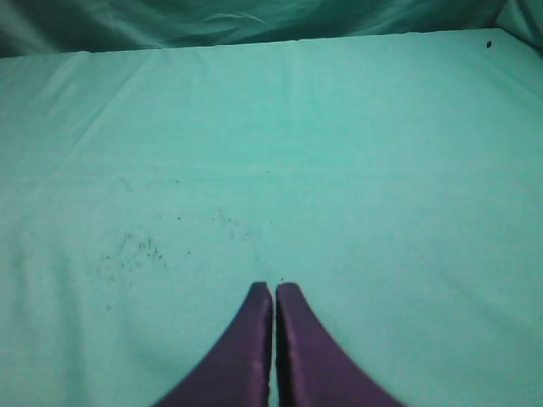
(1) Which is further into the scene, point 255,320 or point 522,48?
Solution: point 522,48
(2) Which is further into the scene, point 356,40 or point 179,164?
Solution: point 356,40
